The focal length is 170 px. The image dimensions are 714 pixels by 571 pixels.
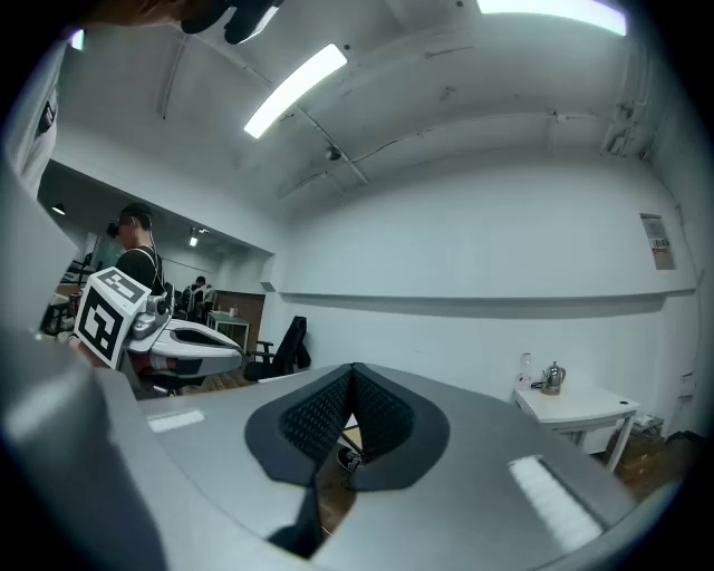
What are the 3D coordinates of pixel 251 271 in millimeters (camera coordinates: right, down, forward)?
(-2478, -310, 3592)

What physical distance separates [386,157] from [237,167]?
229.6 centimetres

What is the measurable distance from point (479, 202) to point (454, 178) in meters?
0.38

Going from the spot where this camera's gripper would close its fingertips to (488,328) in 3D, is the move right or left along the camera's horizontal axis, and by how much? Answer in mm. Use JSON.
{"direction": "right", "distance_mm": 1049}

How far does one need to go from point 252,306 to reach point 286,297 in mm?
1354

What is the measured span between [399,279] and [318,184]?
1947mm

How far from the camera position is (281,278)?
2700 mm

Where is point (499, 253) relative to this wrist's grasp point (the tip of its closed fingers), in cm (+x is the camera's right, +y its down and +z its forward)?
(111.1, -29.3, 95.8)

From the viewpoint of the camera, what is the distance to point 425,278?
54.14 inches

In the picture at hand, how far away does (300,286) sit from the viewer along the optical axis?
2333mm

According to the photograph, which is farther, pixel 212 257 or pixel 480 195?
pixel 212 257

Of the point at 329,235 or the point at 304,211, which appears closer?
the point at 329,235

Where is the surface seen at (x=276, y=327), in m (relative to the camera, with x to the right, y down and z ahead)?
(-1.318, 0.699, 2.560)

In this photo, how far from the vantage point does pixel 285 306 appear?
266.4cm

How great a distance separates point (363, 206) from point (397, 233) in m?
0.68

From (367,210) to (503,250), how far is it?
1487 mm

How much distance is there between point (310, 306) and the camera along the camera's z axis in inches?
91.06

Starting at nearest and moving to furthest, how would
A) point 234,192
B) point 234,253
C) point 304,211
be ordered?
point 234,192
point 304,211
point 234,253

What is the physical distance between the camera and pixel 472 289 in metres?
1.14

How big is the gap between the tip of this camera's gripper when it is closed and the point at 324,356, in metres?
2.10

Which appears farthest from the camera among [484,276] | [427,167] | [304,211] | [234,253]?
[234,253]

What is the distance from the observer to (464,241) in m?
1.24

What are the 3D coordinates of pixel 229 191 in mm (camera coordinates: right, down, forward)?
(-1919, -1410, 1986)

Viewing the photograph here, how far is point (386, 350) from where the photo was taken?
156.3 cm

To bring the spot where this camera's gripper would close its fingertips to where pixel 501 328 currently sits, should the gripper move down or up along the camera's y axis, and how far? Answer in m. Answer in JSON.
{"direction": "down", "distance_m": 0.289}

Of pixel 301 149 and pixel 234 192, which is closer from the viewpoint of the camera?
pixel 301 149

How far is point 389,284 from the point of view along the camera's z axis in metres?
1.55
